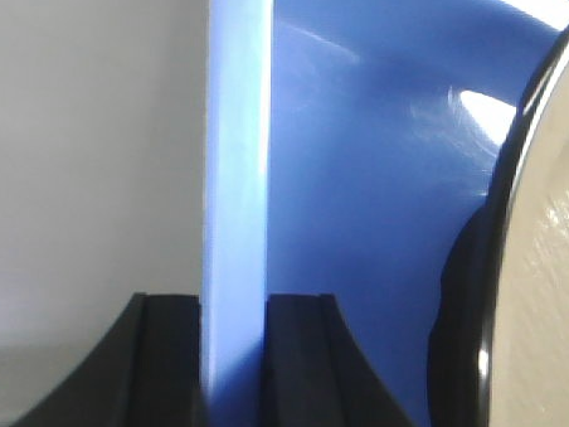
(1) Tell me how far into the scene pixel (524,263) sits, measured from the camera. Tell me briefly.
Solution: I'd estimate 205mm.
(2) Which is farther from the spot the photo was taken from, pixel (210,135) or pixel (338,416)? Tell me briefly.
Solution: Pixel (210,135) is deeper.
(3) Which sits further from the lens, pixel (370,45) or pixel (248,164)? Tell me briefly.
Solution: Pixel (370,45) is further away.
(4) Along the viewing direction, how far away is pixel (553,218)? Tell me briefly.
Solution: Somewhere near 219mm.
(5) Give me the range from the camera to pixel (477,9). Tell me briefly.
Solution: Maybe 195mm.
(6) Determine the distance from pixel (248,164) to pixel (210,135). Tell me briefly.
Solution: Roughly 9mm.
